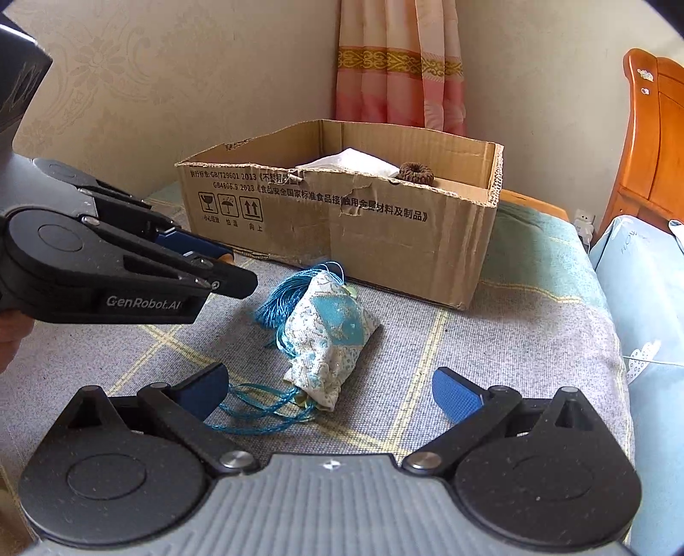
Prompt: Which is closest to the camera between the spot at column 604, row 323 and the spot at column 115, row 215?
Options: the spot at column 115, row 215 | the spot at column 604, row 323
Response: the spot at column 115, row 215

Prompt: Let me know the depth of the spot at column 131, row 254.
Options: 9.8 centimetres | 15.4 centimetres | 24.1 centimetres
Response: 9.8 centimetres

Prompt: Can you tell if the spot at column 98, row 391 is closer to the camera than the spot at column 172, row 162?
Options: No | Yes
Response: Yes

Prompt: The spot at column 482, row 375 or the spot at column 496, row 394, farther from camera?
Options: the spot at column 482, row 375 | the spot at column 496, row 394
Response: the spot at column 482, row 375

